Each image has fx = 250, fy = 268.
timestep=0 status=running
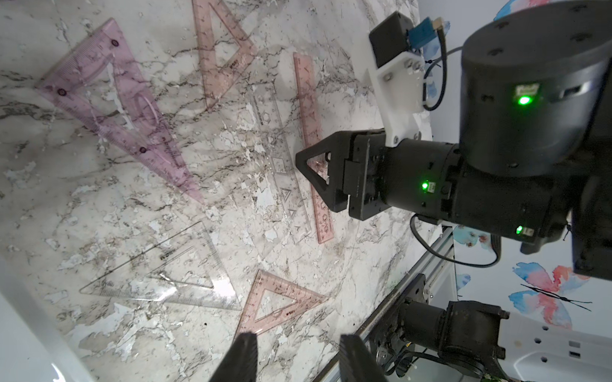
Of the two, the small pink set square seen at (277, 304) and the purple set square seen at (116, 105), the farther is the small pink set square.
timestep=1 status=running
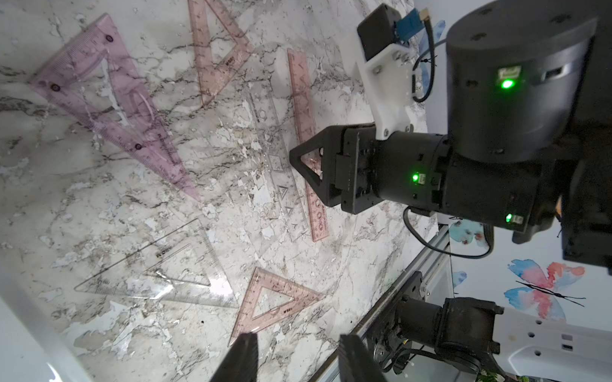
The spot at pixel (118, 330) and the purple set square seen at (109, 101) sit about 14.7 centimetres from each other.
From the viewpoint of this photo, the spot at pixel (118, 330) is 16.5 centimetres away.
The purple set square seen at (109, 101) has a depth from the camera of 16.9 centimetres.
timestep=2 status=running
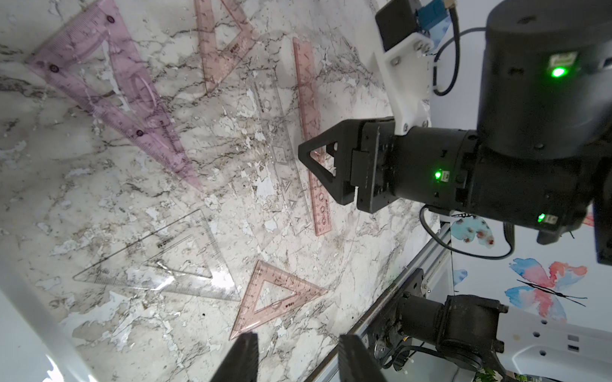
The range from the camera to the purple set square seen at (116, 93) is 16.5 centimetres.
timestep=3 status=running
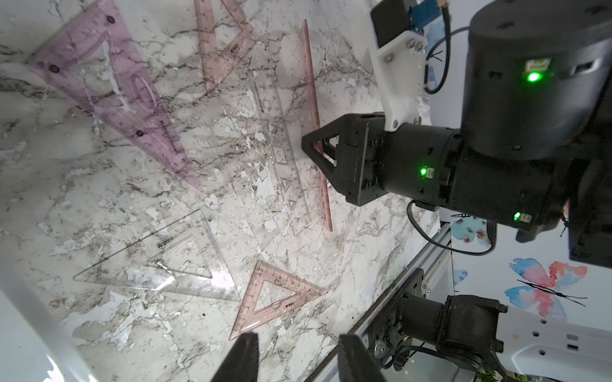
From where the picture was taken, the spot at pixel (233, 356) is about 7.7 centimetres away.
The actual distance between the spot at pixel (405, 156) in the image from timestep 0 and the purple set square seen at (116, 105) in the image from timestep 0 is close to 20.7 centimetres.
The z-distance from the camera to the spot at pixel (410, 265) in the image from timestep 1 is 50.7 centimetres.
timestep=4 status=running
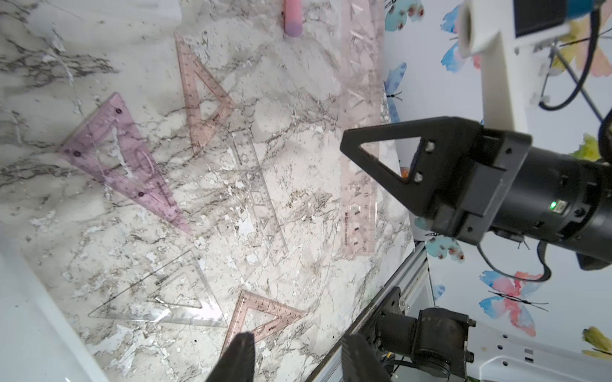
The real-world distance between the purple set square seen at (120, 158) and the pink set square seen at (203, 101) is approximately 10.1 centimetres.
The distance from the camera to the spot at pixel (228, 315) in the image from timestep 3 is 21.9 centimetres.
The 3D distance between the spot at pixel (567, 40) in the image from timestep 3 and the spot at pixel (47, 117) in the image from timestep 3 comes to 24.4 centimetres.
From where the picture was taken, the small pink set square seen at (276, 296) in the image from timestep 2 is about 25.8 centimetres away.
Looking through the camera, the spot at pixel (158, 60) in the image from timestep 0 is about 19.1 centimetres away.
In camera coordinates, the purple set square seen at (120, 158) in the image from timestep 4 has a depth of 21.0 centimetres.
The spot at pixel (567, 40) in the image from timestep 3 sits 9.3 centimetres from the camera.
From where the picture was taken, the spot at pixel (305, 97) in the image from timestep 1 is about 30.6 centimetres away.
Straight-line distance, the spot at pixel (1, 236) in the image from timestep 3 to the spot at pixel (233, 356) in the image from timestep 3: 15.0 centimetres.
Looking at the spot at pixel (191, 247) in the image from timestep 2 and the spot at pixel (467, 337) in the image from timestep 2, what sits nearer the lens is the spot at pixel (191, 247) in the image from timestep 2.
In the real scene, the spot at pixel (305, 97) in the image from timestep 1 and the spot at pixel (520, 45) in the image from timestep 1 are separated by 22.8 centimetres, point to point.
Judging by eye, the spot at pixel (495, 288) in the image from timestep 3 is 61.9 centimetres from the camera.
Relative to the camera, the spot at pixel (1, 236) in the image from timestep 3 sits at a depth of 12.7 centimetres.
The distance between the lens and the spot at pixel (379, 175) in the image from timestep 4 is 17.7 centimetres.
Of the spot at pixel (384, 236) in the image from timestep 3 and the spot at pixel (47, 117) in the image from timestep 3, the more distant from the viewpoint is the spot at pixel (384, 236) in the image from timestep 3.
